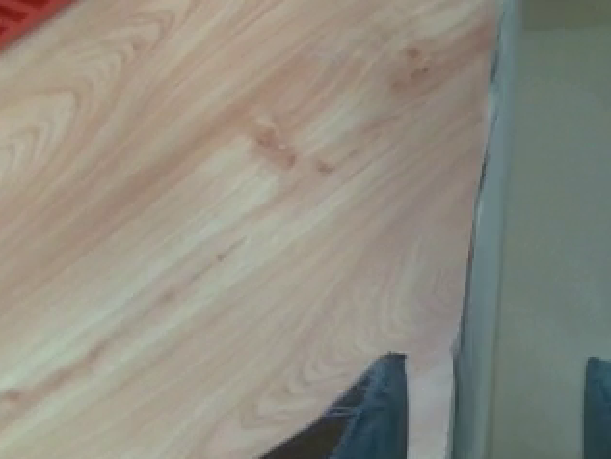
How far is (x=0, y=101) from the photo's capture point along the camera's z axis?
53.3cm

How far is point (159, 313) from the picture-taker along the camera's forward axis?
0.495 meters

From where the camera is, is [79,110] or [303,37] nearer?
[303,37]

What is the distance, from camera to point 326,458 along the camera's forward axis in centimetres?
9.5

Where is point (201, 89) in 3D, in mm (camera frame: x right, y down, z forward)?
(-54, -77, 492)

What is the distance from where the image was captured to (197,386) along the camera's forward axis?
1.591 feet

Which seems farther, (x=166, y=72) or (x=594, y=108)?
(x=166, y=72)

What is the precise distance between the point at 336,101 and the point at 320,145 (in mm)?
25

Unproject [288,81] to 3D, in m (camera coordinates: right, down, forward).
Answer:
(-0.007, -0.080, 0.476)

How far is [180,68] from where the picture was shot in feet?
1.631

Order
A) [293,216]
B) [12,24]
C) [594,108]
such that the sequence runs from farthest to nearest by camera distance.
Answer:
1. [12,24]
2. [293,216]
3. [594,108]

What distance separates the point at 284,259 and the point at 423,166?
0.092m

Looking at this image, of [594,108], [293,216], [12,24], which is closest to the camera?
[594,108]

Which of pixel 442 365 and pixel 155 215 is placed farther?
pixel 155 215

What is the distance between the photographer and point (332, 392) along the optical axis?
0.459 m

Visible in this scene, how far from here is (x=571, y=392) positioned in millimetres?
413

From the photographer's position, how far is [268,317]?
0.473 meters

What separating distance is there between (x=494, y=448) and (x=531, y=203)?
13.1cm

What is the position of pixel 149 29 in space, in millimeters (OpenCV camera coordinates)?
(-83, -111, 505)

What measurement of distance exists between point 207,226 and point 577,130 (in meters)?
0.210

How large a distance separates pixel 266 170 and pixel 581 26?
0.186 meters

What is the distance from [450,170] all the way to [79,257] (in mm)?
218

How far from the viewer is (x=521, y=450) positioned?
42.0 cm
